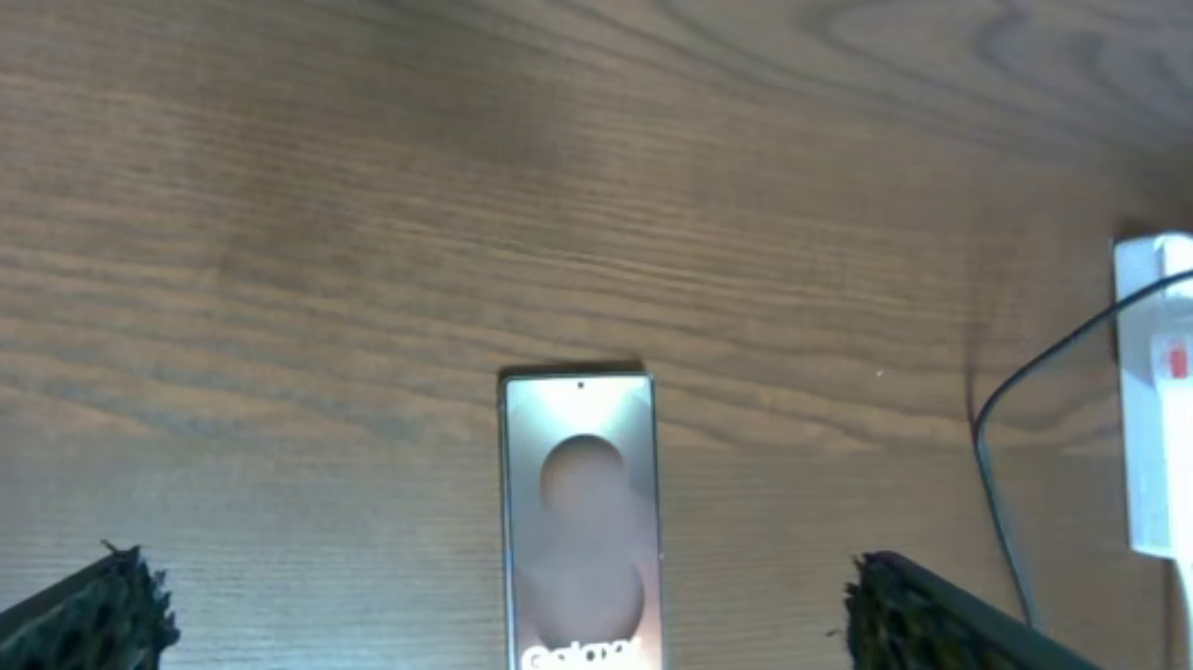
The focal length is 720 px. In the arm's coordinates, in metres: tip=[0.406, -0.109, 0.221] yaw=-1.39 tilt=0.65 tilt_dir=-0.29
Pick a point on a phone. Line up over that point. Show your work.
Phone: at (578, 416)
Going straight down, the gripper lands at: (316, 478)
Error right in the image ≈ 0.117 m
Error up in the image ≈ 0.028 m
Image right, in the arm's axes = (cos(yaw), sin(yaw)) = (cos(-1.39), sin(-1.39)) = (0.180, -0.984)
Image up, in the arm's axes = (-sin(yaw), cos(yaw)) = (0.984, 0.180)
Move = error right × image right + error up × image up = 0.117 × (0.180, -0.984) + 0.028 × (0.984, 0.180) = (0.049, -0.110) m
Target = tip + move = (0.406, -0.109) + (0.049, -0.110) = (0.455, -0.219) m
Length of the move = √(0.049² + (-0.110)²) = 0.120 m
Lined up before moving (within 0.02 m)? 0.120 ≥ 0.02, so no
